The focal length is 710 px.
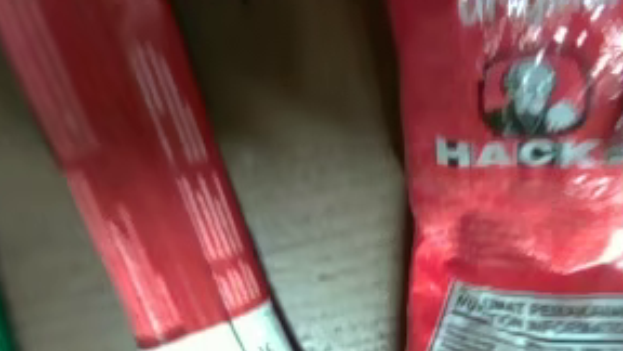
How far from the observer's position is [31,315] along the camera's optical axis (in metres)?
0.15

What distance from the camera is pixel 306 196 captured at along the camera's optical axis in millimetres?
155

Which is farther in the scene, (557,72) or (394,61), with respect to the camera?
(394,61)

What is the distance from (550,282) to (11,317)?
0.11m

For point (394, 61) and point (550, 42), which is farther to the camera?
point (394, 61)

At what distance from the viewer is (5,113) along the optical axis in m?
0.15

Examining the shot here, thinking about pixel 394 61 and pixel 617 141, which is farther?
pixel 394 61

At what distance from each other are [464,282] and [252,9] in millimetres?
69

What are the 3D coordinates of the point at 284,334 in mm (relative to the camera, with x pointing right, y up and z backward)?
(-6, -35, -154)

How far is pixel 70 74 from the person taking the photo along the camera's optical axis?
138 mm

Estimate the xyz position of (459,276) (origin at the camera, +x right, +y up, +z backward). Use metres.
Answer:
(0.030, -0.020, -0.138)

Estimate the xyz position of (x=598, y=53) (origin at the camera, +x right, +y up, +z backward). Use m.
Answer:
(0.050, 0.022, -0.120)

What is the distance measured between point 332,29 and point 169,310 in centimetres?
6.6

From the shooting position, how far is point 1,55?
145 mm

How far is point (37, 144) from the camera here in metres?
0.15

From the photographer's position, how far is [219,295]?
0.15m

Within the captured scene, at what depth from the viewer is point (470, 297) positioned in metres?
0.14

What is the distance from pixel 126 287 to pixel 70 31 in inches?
1.89

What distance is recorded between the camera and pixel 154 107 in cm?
14.1

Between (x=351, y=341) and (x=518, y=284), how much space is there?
0.150 ft

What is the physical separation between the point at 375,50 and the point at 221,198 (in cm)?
4.4
